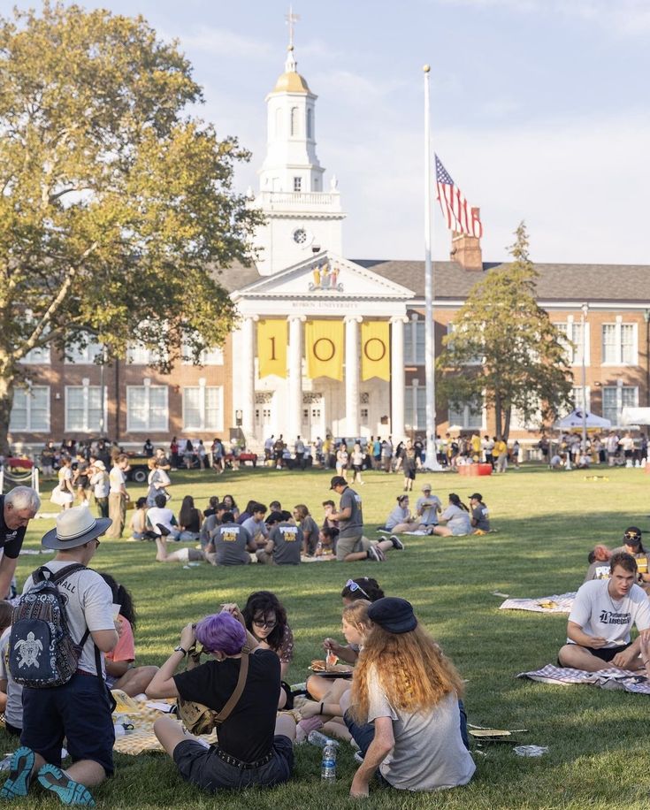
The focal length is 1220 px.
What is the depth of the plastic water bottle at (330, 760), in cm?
742.6
